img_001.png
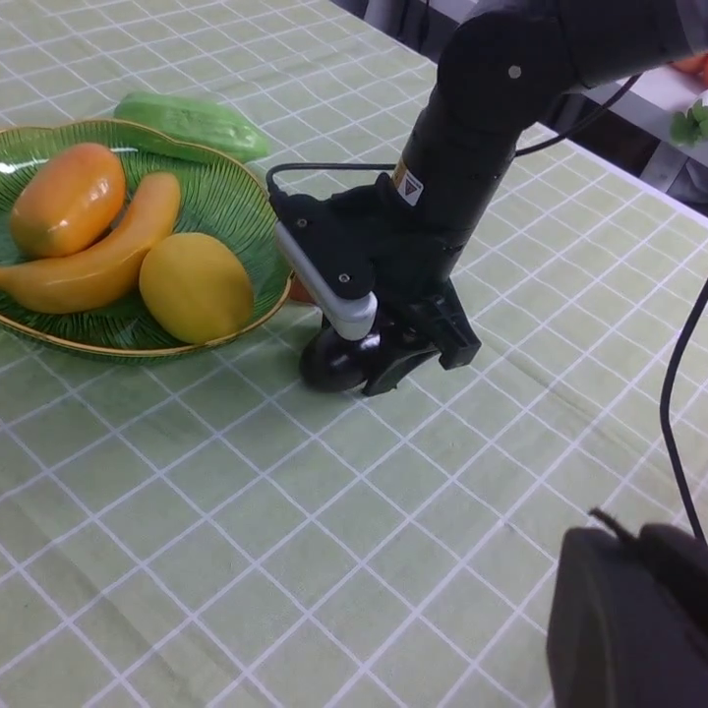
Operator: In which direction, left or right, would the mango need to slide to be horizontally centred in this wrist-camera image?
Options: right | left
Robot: right
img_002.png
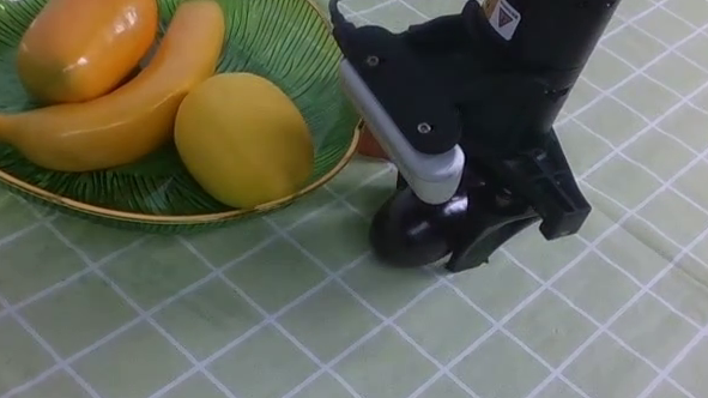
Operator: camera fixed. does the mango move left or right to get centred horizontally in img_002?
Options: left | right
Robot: right
